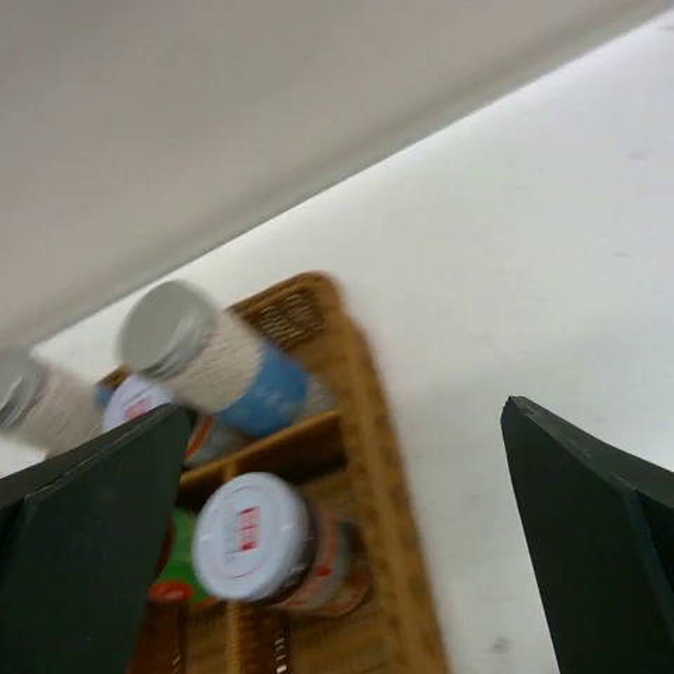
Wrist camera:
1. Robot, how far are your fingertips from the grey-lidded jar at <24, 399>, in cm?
29.2 centimeters
